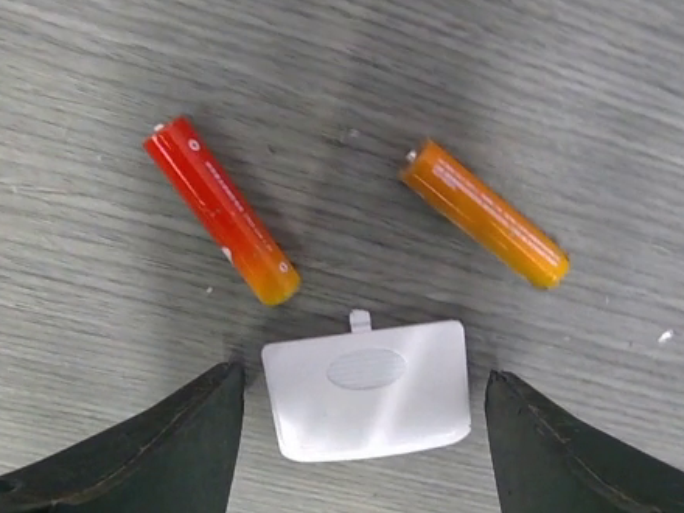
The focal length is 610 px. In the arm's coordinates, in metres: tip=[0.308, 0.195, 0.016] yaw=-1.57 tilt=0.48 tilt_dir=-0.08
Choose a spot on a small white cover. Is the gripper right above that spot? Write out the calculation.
Small white cover: at (362, 394)
Where the gripper would land: (362, 375)
Gap right in the picture ≈ 0.000 m
Gap up in the picture ≈ -0.005 m
Picture right, in the arm's axes = (cos(yaw), sin(yaw)) = (cos(-1.57), sin(-1.57)) = (0.001, -1.000)
Picture up, in the arm's axes = (-sin(yaw), cos(yaw)) = (1.000, 0.001)
Move = gap right · picture right + gap up · picture up = 0.000 · (0.001, -1.000) + (-0.005) · (1.000, 0.001) = (-0.005, 0.000) m
New position = tip + move = (0.308, 0.195) + (-0.005, 0.000) = (0.303, 0.195) m
Distance to move = √((-0.005)² + 0.000²) = 0.005 m
Lined up (within 0.02 m)? 0.005 < 0.02, so yes
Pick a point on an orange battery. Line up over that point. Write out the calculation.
Orange battery: at (176, 148)
Where the gripper would land: (362, 375)
Gap right in the picture ≈ -0.036 m
Gap up in the picture ≈ 0.056 m
Picture right, in the arm's axes = (cos(yaw), sin(yaw)) = (cos(-1.57), sin(-1.57)) = (0.001, -1.000)
Picture up, in the arm's axes = (-sin(yaw), cos(yaw)) = (1.000, 0.001)
Move = gap right · picture right + gap up · picture up = -0.036 · (0.001, -1.000) + 0.056 · (1.000, 0.001) = (0.056, 0.036) m
New position = tip + move = (0.308, 0.195) + (0.056, 0.036) = (0.364, 0.231) m
Distance to move = √(0.056² + 0.036²) = 0.067 m
Lined up already (within 0.02 m)? 0.067 ≥ 0.02, so no
